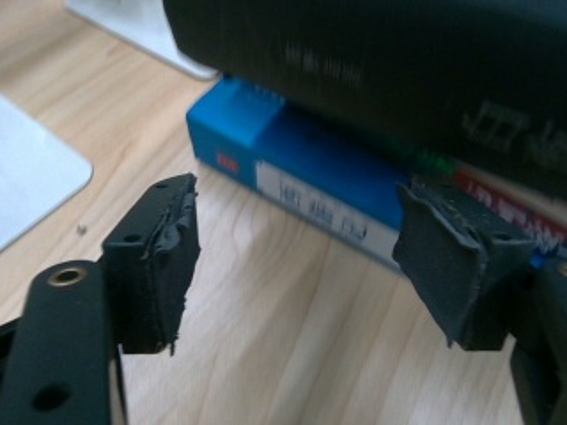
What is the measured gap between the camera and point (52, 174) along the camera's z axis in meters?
0.170

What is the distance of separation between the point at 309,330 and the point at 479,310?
70mm

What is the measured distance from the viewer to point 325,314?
0.136m

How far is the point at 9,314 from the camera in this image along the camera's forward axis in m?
0.136

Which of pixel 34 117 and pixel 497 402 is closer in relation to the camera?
pixel 497 402

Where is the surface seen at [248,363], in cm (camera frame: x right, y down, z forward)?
(-1.2, 5.0, 12.7)

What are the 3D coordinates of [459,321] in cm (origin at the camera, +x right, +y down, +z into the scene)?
(3.5, 2.1, 7.6)

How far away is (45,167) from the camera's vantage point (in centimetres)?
17.2

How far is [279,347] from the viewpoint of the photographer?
13.0 cm

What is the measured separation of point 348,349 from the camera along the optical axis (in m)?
0.130

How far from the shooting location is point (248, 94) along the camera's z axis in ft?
0.502

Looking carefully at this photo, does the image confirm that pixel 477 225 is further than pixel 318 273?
No

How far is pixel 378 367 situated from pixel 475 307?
6.3 cm

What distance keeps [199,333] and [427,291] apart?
80 mm

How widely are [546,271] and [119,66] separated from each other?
0.220 m

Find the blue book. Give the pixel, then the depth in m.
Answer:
(298, 177), 0.137 m

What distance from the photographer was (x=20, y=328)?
0.183ft

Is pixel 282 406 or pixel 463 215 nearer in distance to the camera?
pixel 463 215
